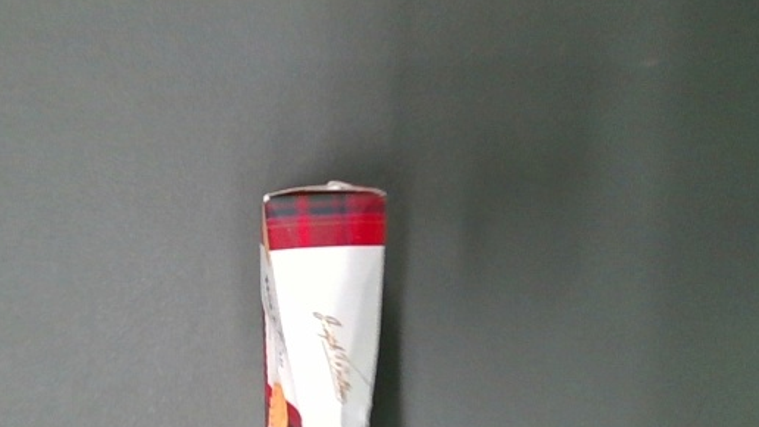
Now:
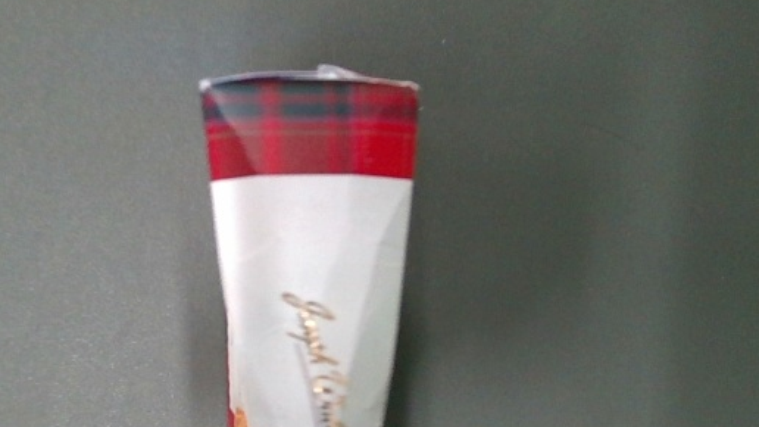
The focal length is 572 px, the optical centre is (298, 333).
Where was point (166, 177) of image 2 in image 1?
[220, 221]
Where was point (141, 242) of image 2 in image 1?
[203, 267]
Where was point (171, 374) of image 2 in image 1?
[225, 361]
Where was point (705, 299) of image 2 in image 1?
[616, 300]
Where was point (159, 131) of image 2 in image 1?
[215, 189]
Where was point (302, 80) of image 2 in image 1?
[319, 191]
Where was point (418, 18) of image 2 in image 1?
[397, 104]
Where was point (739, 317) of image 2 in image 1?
[642, 312]
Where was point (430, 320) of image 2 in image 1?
[411, 318]
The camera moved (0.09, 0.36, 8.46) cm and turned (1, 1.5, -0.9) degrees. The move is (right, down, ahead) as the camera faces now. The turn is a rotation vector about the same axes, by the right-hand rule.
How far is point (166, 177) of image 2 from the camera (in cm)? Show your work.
Same point in image 1: (220, 221)
Lens distortion: small
Without the rotation = (220, 221) rotated by (-1, -1.5, 0.9) degrees = (207, 230)
Disparity in y = 230 - 177 = 53 px
Pixels from centre = 230 - 333 = -103 px
Depth = (focal length · move down - pixels from centre · move ahead) / disparity = (572 · 0.36 - (-103) · 8.46) / 53 = (205.92 - (-871.38)) / 53 = 1077.3 / 53 = 20.3 cm
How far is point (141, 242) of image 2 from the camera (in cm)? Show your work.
Same point in image 1: (203, 267)
Lens distortion: small
Without the rotation = (203, 267) rotated by (-1, -1.5, 0.9) degrees = (189, 275)
Disparity in x = 189 - 141 = 48 px
Pixels from centre = 189 - 298 = -109 px
Depth = (focal length · move right - pixels from centre · move ahead) / disparity = (572 · 0.09 - (-109) · 8.46) / 48 = (51.48 - (-922.14)) / 48 = 973.62 / 48 = 20.3 cm
